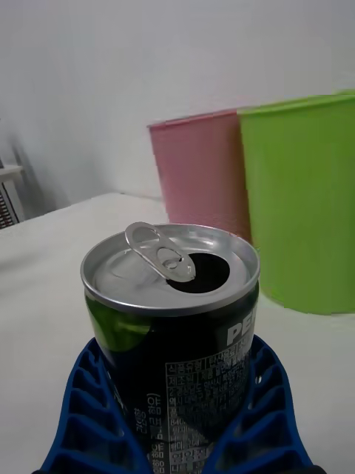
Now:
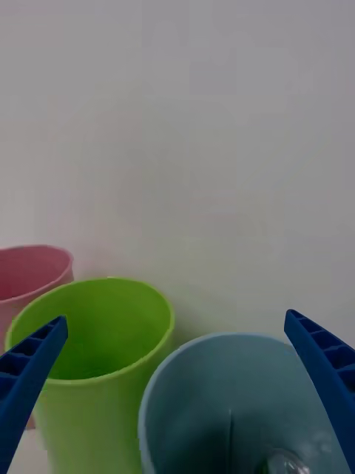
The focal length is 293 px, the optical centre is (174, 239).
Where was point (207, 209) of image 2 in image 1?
out of view
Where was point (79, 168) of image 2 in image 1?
[248, 31]
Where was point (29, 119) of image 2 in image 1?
[194, 4]
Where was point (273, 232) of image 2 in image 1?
out of view
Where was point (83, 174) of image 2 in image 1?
[252, 36]
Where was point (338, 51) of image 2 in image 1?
out of view
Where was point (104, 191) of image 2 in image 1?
[277, 43]
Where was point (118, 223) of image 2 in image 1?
[293, 74]
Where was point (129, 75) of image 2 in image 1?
out of view
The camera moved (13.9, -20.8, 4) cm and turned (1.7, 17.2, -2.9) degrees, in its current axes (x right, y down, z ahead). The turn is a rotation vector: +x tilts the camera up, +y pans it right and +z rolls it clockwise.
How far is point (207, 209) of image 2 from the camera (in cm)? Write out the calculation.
Same point in image 1: out of view, so can't triangulate
Depth by eye ≈ 36.3 cm
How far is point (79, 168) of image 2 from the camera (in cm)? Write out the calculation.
Same point in image 1: (248, 31)
Lens distortion: small
Without the rotation = (248, 31) rotated by (-1.7, -17.2, 2.9) degrees = (168, 52)
Parallax in y = 52 - 168 = -116 px
Pixels from centre = 52 - 239 = -187 px
Depth = (focal length · move down - pixels from centre · move ahead) / parallax = (293 · (-20.8) - (-187) · 4) / (-116) = (-6094.4 - (-748)) / (-116) = -5346.4 / (-116) = 46.1 cm
